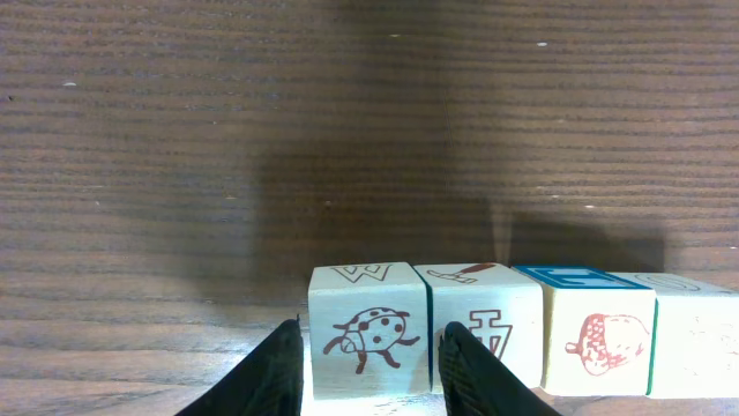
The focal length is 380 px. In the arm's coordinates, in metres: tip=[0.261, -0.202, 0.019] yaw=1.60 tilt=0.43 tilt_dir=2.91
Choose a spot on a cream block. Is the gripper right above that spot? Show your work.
Cream block: at (365, 296)
Spot straight below the gripper: (368, 341)
Offset right in the image ≈ -0.002 m
Offset up in the image ≈ 0.013 m
Image right, in the arm's axes = (cos(yaw), sin(yaw)) = (cos(1.60), sin(1.60)) = (-0.029, 1.000)
Image up, in the arm's axes = (-sin(yaw), cos(yaw)) = (-1.000, -0.029)
Move = offset right * image right + offset up * image up = -0.002 * (-0.029, 1.000) + 0.013 * (-1.000, -0.029) = (-0.013, -0.002) m
Goal = tip + move = (0.261, -0.202) + (-0.013, -0.002) = (0.248, -0.204) m
Length of the move = sqrt((-0.013)^2 + (-0.002)^2) = 0.013 m
Lined up (within 0.02 m)? 0.013 < 0.02, so yes
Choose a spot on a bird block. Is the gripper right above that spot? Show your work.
Bird block: at (486, 298)
Spot straight below the gripper: (368, 341)
Offset right in the image ≈ 0.030 m
Offset up in the image ≈ 0.011 m
Image right, in the arm's axes = (cos(yaw), sin(yaw)) = (cos(1.60), sin(1.60)) = (-0.029, 1.000)
Image up, in the arm's axes = (-sin(yaw), cos(yaw)) = (-1.000, -0.029)
Move = offset right * image right + offset up * image up = 0.030 * (-0.029, 1.000) + 0.011 * (-1.000, -0.029) = (-0.012, 0.030) m
Goal = tip + move = (0.261, -0.202) + (-0.012, 0.030) = (0.249, -0.172) m
Length of the move = sqrt((-0.012)^2 + 0.030^2) = 0.032 m
Lined up (within 0.02 m)? 0.032 >= 0.02, so no
